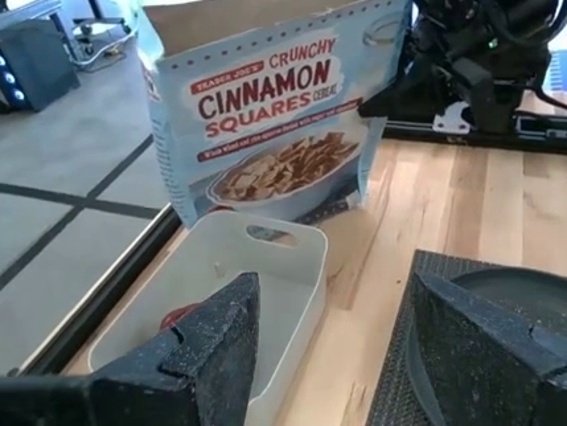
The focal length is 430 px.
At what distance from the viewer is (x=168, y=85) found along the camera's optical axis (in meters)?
0.312

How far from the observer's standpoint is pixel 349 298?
44.2cm

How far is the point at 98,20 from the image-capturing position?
411.7 centimetres

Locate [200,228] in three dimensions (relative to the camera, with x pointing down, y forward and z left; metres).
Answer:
(0.016, 0.442, 0.085)

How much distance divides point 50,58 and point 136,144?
125.3 centimetres

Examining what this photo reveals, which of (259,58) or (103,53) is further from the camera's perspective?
(103,53)

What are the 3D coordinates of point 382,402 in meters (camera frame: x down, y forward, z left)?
(0.159, 0.353, -0.083)

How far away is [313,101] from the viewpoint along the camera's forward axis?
388 mm

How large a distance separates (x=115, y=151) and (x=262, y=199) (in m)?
2.316

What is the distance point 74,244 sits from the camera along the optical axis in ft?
6.363

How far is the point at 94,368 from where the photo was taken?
0.336m

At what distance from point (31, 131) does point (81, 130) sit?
15.79 inches

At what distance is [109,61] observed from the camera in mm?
3724

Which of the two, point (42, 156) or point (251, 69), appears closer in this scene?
point (251, 69)

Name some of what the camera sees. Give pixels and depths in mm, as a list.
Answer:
- bin [290, 293]: 453 mm
- box [272, 107]: 373 mm

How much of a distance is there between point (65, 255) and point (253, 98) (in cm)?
180.9

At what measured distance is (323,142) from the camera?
0.433m
